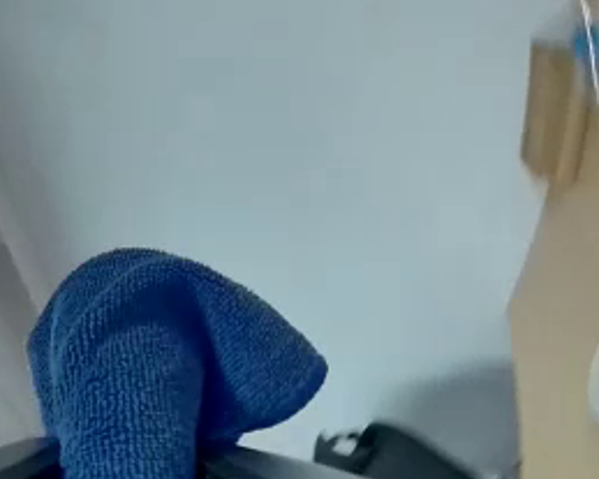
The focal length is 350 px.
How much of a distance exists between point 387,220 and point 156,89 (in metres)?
0.672

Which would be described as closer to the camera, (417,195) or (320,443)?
(417,195)

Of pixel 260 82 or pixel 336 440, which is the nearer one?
pixel 260 82

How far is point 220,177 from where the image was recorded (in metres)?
0.943

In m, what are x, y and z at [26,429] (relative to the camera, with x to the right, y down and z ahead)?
(-1.752, 1.347, 1.672)

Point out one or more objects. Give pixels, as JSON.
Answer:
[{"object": "cloth", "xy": [135, 477]}]

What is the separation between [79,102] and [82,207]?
1.299 ft

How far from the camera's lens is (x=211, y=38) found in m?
0.765

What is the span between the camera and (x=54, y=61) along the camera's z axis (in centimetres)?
82.7

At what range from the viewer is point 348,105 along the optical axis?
802 mm

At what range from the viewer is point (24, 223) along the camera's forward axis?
121.7 cm

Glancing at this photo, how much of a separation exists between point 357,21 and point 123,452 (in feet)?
2.714

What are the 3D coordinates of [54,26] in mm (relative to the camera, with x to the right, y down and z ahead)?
(-637, -660, 770)

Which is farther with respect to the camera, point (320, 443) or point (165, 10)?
point (320, 443)

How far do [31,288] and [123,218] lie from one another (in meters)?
0.760

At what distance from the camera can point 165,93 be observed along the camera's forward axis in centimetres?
84.8

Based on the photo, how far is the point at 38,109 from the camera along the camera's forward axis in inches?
36.24

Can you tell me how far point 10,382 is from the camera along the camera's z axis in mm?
1533
